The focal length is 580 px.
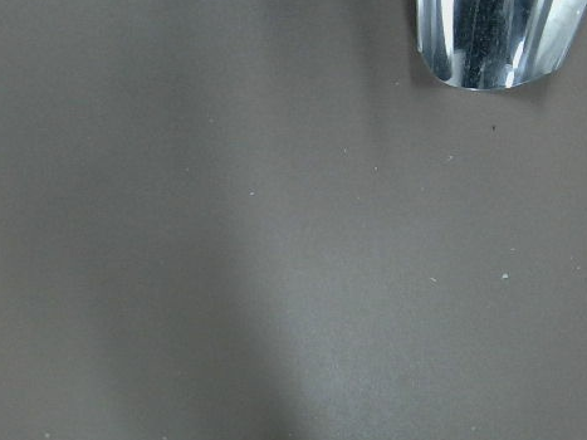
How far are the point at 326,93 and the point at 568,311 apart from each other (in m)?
0.176

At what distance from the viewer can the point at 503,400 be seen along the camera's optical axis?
0.325 m

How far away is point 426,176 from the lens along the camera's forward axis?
1.006ft

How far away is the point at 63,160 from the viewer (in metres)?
0.306

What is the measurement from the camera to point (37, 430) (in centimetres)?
33.0

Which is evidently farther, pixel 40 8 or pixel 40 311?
pixel 40 311

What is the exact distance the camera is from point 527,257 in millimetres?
313

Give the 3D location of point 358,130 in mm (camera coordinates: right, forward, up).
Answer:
(34, 303, 47)

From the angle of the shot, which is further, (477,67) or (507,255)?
(507,255)

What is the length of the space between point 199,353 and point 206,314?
23 millimetres

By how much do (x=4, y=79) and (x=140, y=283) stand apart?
0.421ft

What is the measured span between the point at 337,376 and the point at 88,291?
0.472 feet

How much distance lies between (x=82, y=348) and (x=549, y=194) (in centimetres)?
26.6

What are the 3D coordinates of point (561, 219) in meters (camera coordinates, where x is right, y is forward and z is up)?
(0.142, 0.310, 0.000)

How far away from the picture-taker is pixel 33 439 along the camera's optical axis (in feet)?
1.085

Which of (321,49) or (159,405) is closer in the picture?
(321,49)

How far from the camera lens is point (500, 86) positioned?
28.6 cm

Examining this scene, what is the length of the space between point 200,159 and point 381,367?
150mm

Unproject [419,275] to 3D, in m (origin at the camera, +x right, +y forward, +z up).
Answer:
(0.068, 0.315, -0.030)

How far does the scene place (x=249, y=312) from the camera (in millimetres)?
319

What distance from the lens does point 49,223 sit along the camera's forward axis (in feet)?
1.023
